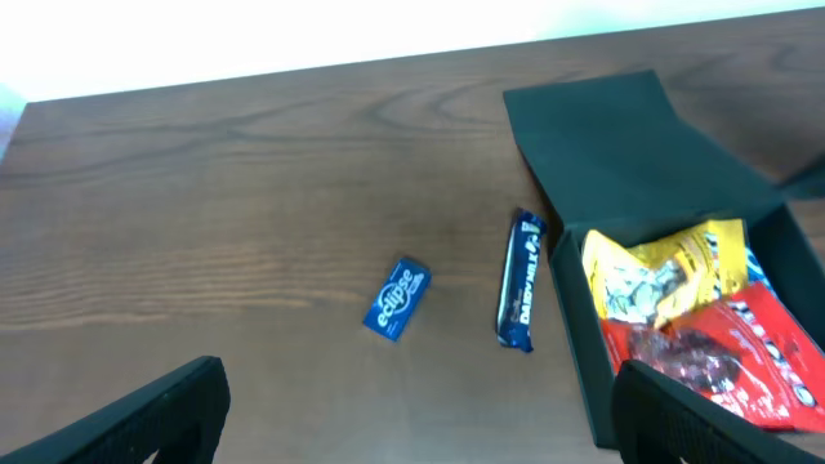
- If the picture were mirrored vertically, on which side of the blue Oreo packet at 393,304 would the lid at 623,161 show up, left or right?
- right
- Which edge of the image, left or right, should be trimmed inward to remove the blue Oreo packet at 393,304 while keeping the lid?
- left
